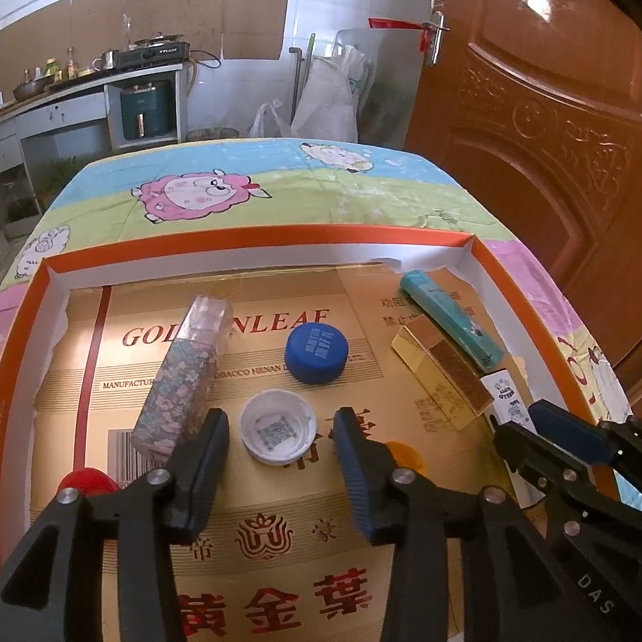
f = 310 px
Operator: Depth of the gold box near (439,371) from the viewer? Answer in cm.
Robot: About 13.5cm.
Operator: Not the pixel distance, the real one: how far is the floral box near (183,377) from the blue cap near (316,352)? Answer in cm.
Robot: About 5.9cm.
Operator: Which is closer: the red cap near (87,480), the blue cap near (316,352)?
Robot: The red cap.
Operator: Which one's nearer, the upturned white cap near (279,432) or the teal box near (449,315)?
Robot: The upturned white cap.
